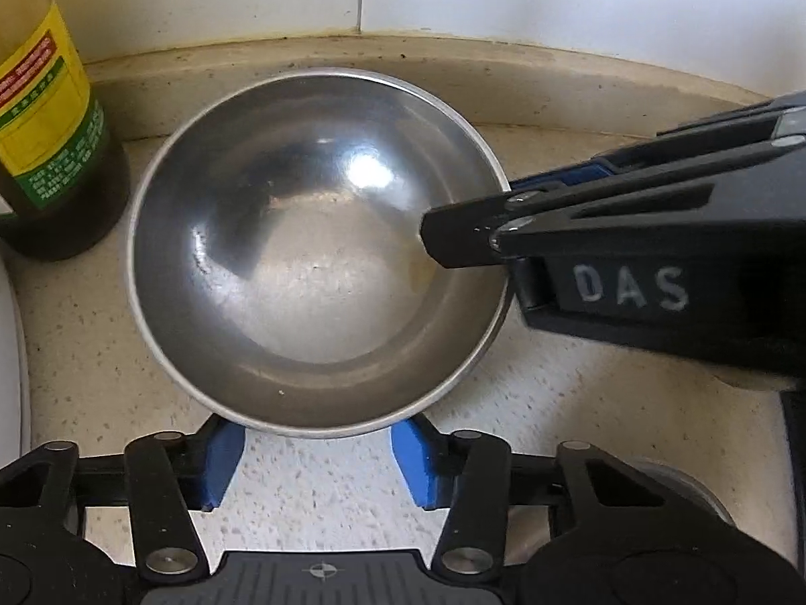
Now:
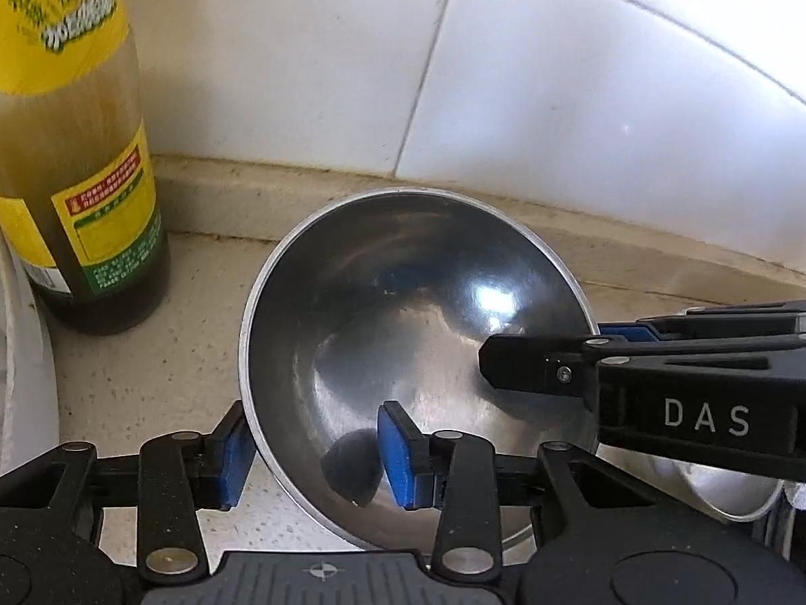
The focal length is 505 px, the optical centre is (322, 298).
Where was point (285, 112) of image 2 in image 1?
out of view
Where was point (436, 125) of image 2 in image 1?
out of view
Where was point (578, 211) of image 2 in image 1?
[579, 49]
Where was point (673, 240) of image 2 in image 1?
[693, 81]
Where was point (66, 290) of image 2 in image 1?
[8, 210]
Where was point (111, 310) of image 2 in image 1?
[63, 227]
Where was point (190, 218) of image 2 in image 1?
[144, 120]
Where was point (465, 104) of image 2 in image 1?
out of view
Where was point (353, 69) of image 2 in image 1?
out of view
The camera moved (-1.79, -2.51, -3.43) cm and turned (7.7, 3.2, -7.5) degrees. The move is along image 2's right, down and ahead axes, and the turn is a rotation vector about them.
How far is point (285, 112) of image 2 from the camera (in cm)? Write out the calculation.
Same point in image 1: out of view, so can't triangulate
Estimated depth ≈ 20.5 cm
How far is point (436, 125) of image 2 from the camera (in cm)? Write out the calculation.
Same point in image 1: out of view, so can't triangulate
Estimated depth ≈ 20.5 cm
